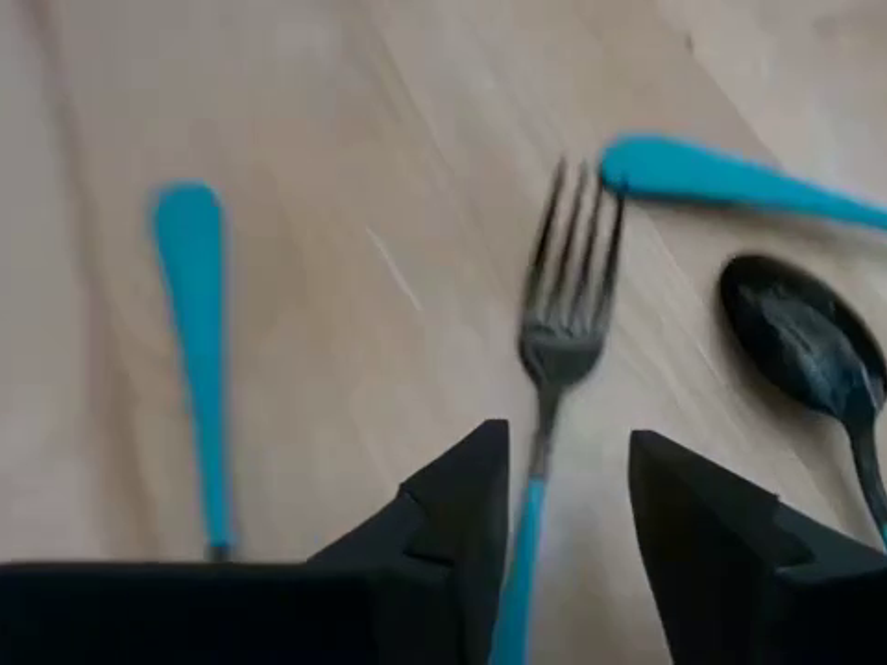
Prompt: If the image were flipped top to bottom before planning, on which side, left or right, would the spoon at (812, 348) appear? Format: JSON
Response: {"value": "right"}

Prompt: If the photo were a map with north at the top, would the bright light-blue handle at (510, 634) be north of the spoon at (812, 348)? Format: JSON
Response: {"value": "no"}

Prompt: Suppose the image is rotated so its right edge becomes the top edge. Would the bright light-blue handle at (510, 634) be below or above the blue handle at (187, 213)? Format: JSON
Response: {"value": "above"}

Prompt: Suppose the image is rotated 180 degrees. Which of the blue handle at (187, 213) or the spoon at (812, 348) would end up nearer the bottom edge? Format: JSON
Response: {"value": "the blue handle"}

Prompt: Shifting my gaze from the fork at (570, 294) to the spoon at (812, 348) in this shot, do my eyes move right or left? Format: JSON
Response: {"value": "right"}

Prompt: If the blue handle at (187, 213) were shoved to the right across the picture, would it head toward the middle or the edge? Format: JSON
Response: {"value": "the middle"}

